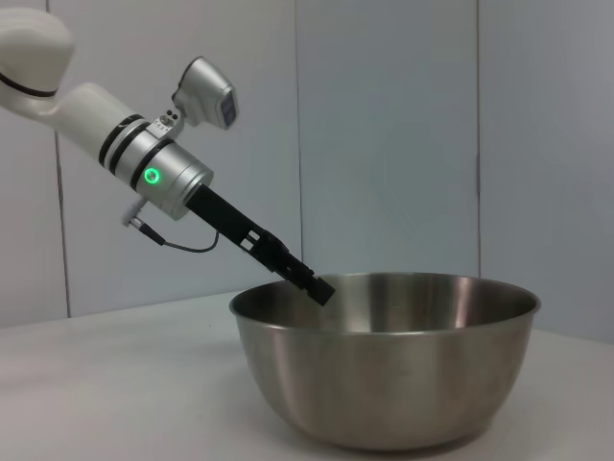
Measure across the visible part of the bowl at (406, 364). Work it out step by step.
Physical span ≈ 17.5 cm
Opposite edges: (247, 361), (522, 361)
Span in the image = 522 − 247 = 275 px
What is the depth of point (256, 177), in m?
0.965
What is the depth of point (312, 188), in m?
1.004
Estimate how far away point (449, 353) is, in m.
0.328
